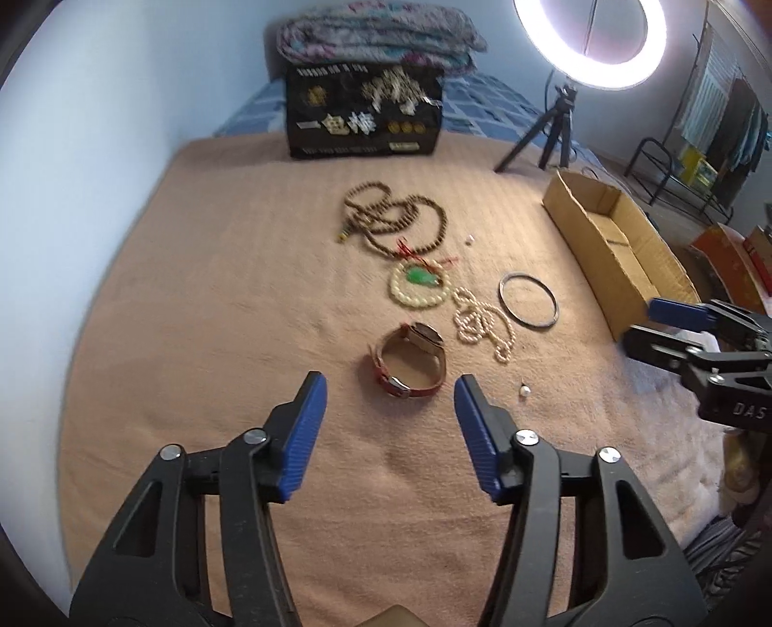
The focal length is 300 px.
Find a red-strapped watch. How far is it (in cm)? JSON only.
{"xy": [416, 333], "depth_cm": 23.1}
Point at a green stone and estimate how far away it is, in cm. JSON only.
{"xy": [419, 275], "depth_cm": 28.7}
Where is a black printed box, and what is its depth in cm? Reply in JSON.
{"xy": [344, 109], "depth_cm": 35.3}
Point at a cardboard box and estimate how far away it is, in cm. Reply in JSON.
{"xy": [636, 262], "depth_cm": 34.0}
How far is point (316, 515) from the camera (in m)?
0.163
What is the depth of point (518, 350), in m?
0.247
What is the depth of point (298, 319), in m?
0.249
